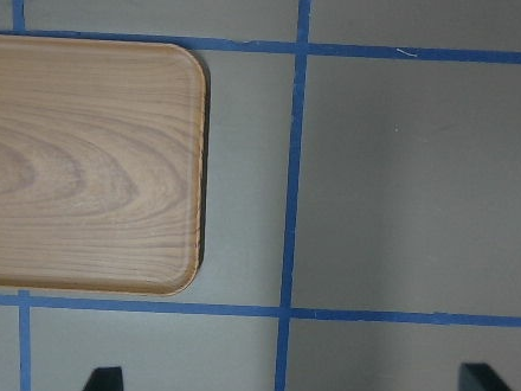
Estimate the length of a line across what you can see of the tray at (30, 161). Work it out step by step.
Real size ≈ 22.4 cm
Edge pixels: (24, 285), (37, 38)
Size in the image = √((37 − 24)² + (285 − 38)²) = 247 px
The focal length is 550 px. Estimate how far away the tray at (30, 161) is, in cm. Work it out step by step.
Depth = focal length × real size / size in the image = 550 × 22.4 / 247 = 49.9 cm
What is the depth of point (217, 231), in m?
0.50
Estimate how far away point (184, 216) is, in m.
0.50
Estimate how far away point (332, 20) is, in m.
0.47
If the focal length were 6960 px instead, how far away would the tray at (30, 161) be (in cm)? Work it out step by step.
Depth = focal length × real size / size in the image = 6960 × 22.4 / 247 = 631.2 cm
